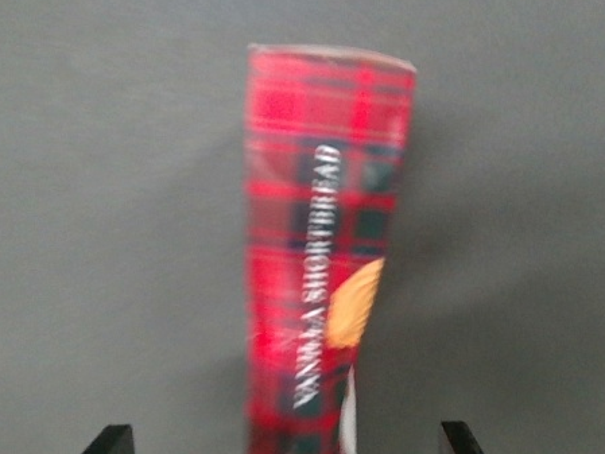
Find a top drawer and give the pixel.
I don't see the top drawer anywhere in the frame.
Could you estimate how far point (514, 264) is from the camera? Tell me briefly.
The picture puts point (514, 264) at a depth of 0.244 metres.
How far does point (19, 363) sit from point (189, 363)? Tell me briefly.
The straight-line distance between point (189, 363) and point (19, 363) is 0.082 metres.
Point to the tartan box, then give the depth in m.
(321, 280), 0.138 metres
